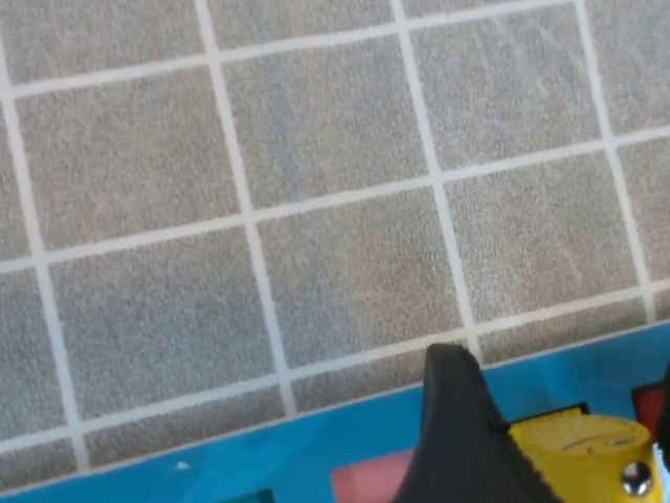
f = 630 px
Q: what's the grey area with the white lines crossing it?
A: it's a tiled surface with pale grout lines.
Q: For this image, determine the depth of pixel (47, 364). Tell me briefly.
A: Somewhere near 15.4 cm.
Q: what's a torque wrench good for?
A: it lets you tighten a bolt or nut to a set torque so it's not too loose or too tight.
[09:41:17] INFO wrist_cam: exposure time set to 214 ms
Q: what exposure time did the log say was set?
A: 214 ms
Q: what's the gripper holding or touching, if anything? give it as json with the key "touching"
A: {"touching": "yellow piece"}
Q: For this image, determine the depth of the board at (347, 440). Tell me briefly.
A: I'd say 15.0 cm.
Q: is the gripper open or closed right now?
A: it's partly open, with a gap between its black fingers.
